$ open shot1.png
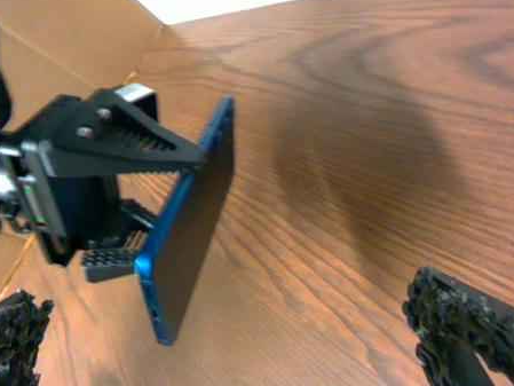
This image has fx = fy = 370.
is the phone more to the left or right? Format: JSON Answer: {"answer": "left"}
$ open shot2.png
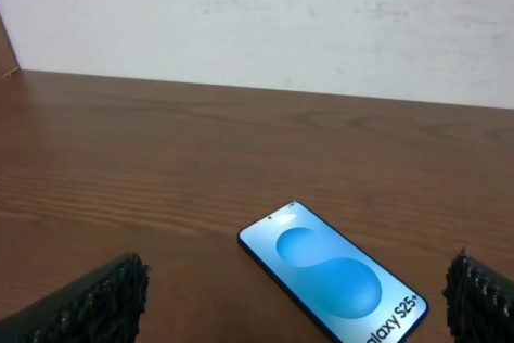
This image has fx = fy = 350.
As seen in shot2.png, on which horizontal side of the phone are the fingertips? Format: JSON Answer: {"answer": "left"}
